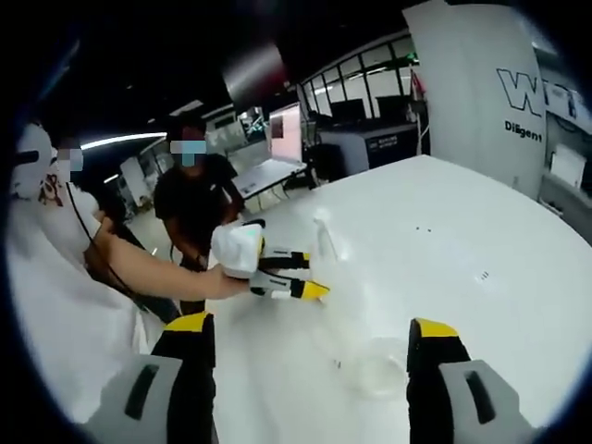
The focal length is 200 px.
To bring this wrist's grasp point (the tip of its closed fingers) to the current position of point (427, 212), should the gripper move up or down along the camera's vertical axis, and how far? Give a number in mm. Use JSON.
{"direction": "up", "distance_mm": 109}

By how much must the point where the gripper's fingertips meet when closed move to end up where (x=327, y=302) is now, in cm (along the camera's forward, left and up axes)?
(23.5, -3.3, -8.7)

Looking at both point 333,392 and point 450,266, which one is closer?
point 333,392

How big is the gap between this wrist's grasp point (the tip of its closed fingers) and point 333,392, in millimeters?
209

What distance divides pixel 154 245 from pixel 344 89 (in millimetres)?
5191

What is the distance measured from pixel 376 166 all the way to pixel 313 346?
236.9 centimetres

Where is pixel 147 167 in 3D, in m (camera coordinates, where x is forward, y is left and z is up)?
(4.269, 4.755, 1.873)

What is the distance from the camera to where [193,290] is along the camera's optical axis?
0.957ft

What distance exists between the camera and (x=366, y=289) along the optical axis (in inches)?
14.33

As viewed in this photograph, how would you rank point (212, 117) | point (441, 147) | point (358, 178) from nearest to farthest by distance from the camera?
point (358, 178) → point (441, 147) → point (212, 117)

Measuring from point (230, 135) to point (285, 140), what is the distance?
16.149ft

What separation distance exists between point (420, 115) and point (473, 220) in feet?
7.866

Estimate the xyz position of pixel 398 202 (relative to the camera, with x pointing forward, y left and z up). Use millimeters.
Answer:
(601, -311, 93)

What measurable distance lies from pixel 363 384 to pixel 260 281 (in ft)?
0.753

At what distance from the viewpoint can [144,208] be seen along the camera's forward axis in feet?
15.279

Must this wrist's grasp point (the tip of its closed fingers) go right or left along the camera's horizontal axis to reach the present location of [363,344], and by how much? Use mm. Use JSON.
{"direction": "right", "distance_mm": 84}

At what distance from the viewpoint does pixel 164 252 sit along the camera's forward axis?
2446 millimetres

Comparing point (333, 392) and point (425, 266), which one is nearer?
point (333, 392)

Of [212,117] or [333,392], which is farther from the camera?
[212,117]

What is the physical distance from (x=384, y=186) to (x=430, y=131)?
2.277 m

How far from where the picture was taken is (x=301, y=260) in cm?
35.6

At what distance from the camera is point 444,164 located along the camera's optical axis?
79.6 centimetres

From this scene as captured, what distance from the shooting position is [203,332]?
8.0 centimetres

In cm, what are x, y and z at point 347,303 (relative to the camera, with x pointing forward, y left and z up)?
(35.1, -8.0, -14.1)

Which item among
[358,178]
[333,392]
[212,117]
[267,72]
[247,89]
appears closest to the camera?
[333,392]

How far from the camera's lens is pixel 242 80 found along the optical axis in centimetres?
60.9

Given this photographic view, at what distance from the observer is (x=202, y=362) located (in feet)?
0.201
